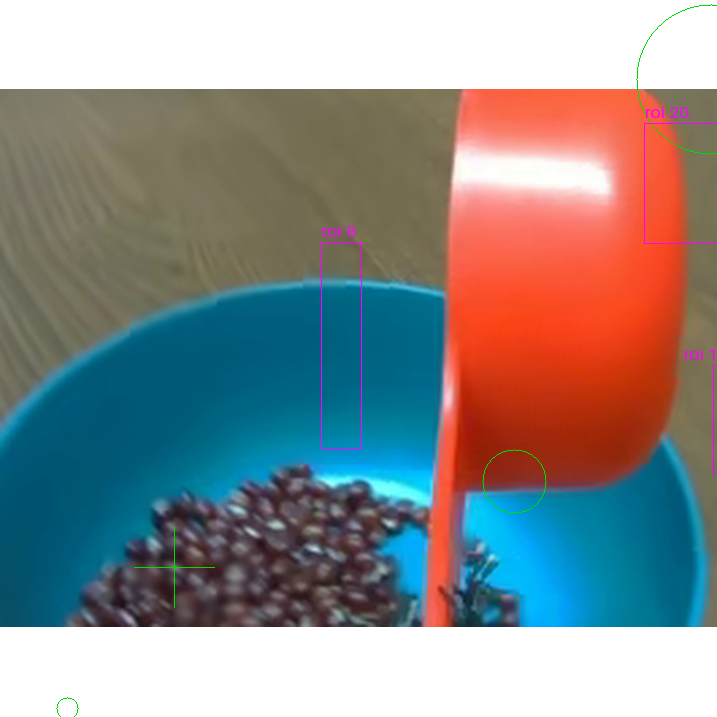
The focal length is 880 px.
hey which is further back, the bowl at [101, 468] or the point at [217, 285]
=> point at [217, 285]
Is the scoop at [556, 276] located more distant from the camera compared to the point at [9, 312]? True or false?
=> false
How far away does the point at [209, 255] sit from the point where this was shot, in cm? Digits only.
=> 47.0
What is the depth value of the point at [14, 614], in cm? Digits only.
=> 21.1
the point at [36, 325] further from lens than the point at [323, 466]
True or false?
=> true
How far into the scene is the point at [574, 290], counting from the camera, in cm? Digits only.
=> 9.6
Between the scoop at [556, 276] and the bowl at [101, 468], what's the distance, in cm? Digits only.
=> 18.0
